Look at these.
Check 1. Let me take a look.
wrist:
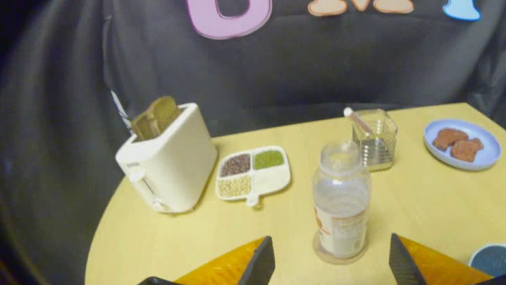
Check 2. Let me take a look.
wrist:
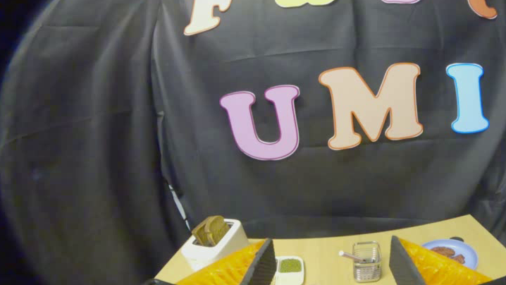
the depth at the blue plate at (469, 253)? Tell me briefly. The camera is 33.8 cm from the blue plate at (469, 253).
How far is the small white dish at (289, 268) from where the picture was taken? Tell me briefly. I'd say 56.8 cm.
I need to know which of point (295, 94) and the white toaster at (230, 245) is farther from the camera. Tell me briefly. That's point (295, 94).
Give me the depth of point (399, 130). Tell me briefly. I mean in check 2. Point (399, 130) sits about 65.5 cm away.
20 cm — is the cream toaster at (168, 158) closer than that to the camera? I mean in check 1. No.
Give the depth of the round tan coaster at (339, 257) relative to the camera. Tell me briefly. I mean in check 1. Around 26.1 cm.
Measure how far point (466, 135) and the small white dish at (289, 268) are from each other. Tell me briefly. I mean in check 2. 81.2 cm or so.
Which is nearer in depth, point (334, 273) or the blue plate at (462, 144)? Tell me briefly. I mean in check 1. Should be point (334, 273).
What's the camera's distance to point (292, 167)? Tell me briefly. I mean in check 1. 47.4 cm.
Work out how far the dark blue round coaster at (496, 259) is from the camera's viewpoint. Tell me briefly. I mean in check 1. The dark blue round coaster at (496, 259) sits about 10.8 cm away.
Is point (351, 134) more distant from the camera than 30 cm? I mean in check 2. Yes.
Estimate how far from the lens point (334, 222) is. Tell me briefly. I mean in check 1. Estimated at 20.7 cm.
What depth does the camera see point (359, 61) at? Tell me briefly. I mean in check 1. Its depth is about 60.7 cm.
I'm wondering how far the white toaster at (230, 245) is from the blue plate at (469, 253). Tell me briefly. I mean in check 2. About 66.7 cm, straight-line.
